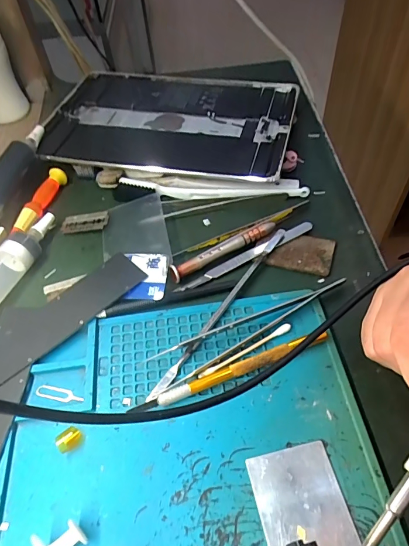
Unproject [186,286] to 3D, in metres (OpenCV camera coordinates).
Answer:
(-0.013, 0.012, 0.285)

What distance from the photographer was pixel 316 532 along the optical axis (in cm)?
17.4

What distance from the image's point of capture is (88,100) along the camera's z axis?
449 mm

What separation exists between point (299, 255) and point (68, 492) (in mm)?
225

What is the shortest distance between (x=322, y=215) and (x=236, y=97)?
19.7 centimetres

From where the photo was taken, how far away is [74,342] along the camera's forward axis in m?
0.257

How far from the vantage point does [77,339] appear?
25.8cm

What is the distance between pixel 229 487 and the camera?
0.631 feet

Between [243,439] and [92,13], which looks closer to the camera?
[243,439]

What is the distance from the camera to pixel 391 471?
0.630ft

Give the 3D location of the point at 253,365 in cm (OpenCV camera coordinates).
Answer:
(3.1, 5.9, 23.1)

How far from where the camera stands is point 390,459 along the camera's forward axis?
0.195 metres

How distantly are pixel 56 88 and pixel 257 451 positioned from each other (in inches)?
18.99

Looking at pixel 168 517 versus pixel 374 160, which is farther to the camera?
pixel 374 160

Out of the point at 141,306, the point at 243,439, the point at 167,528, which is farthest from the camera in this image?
the point at 141,306

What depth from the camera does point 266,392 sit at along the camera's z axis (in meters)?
0.227

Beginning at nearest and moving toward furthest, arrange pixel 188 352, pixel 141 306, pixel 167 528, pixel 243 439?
pixel 167 528 < pixel 243 439 < pixel 188 352 < pixel 141 306

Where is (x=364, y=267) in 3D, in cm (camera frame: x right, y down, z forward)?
(12.1, -0.3, 28.6)

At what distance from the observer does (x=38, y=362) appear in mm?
248

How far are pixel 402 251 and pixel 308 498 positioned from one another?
3.161 ft

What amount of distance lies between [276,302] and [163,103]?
0.279 meters

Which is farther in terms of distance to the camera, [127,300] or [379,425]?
[127,300]

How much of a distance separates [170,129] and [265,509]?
349 mm
